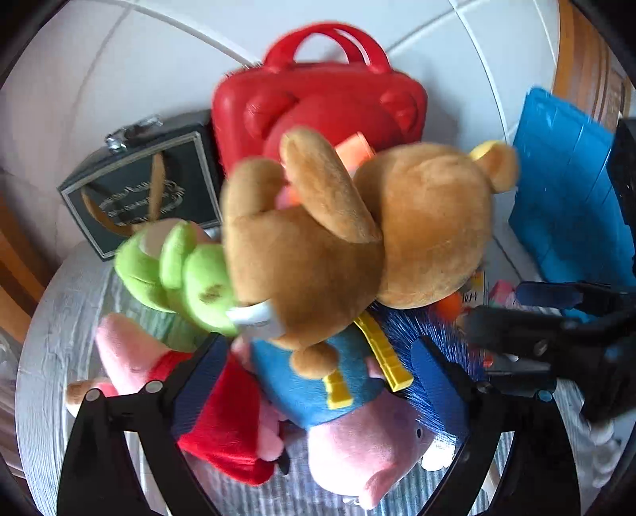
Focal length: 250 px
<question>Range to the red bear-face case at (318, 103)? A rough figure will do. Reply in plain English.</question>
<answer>In camera coordinates, the red bear-face case at (318, 103) has a depth of 23 cm.</answer>
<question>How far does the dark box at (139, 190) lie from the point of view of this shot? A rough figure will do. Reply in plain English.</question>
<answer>Judging by eye, the dark box at (139, 190) is 27 cm from the camera.</answer>
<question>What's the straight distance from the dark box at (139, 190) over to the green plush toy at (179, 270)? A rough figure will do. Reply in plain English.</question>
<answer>The dark box at (139, 190) and the green plush toy at (179, 270) sit about 20 cm from each other.</answer>
